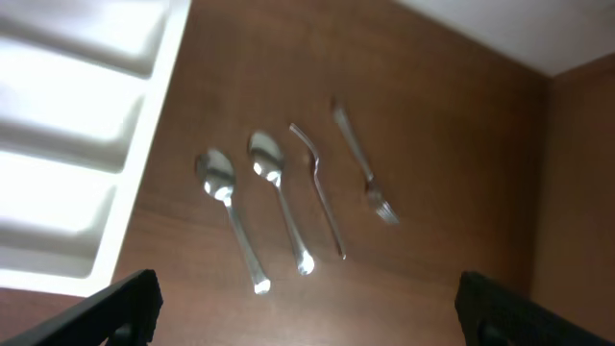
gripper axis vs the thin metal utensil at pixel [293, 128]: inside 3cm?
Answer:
no
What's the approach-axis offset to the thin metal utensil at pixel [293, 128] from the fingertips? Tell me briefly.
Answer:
About 33.3cm.
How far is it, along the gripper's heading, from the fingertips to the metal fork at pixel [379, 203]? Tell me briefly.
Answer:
Estimated 31.8cm.
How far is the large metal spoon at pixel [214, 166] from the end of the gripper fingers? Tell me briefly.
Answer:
30.9cm in a straight line.
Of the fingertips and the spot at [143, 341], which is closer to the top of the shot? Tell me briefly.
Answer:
The fingertips are nearer the top of the shot than the spot at [143, 341].
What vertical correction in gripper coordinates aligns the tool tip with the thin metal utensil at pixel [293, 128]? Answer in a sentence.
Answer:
Move 4.9cm down.
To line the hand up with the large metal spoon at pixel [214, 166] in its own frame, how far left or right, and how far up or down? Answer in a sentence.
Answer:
It's 11.2cm left and 8.1cm down.
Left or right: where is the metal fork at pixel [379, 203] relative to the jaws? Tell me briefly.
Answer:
Right, that's it.
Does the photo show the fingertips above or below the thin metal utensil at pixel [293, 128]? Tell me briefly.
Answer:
The fingertips appear below the thin metal utensil at pixel [293, 128] in the photo.
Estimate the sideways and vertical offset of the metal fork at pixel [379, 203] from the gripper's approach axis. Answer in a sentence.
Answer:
The gripper should go 10.4cm right and 15.6cm down.
